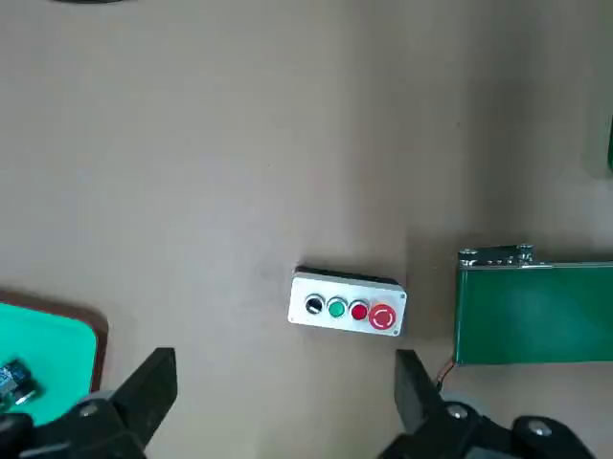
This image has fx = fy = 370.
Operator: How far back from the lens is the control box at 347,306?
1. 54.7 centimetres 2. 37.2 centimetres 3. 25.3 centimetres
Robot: 1
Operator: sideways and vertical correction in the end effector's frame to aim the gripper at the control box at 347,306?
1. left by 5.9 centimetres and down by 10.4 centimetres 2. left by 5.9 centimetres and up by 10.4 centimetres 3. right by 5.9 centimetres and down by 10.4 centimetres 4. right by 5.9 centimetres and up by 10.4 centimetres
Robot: 3
